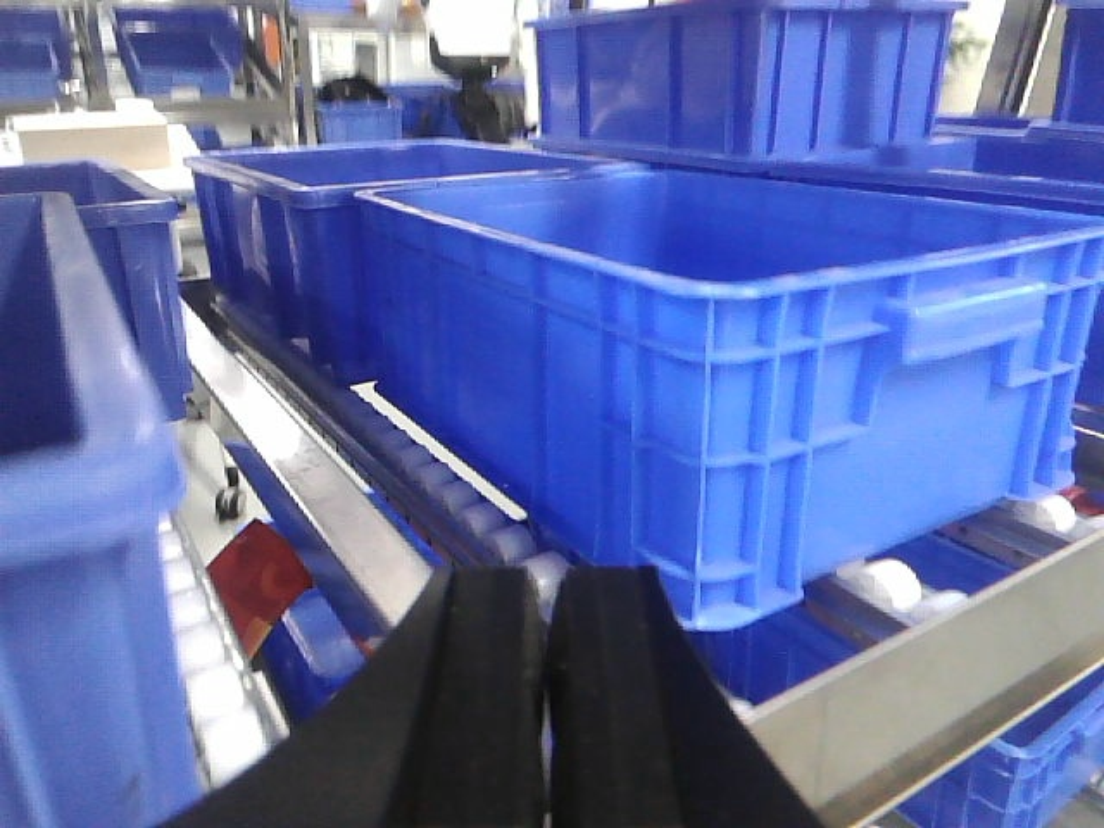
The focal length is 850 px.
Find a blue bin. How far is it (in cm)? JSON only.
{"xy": [696, 366], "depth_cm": 34.9}
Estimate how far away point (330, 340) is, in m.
0.72
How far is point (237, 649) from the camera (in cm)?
39.2
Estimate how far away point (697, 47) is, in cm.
89.7
